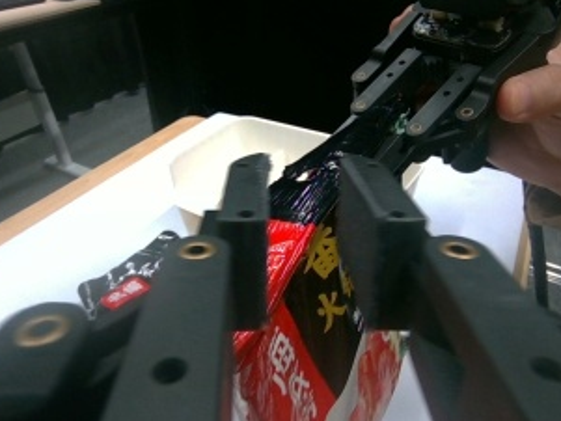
Which one is less deep in the scene, the spot at 220,380 or the spot at 485,153?
Answer:
The spot at 220,380.
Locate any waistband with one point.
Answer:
Not in view.
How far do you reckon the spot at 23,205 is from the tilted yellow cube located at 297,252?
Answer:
Tilted yellow cube not found.
Does the spot at 0,41 appear deeper in the image than the spot at 82,142? (Y/N)
Answer:
N.
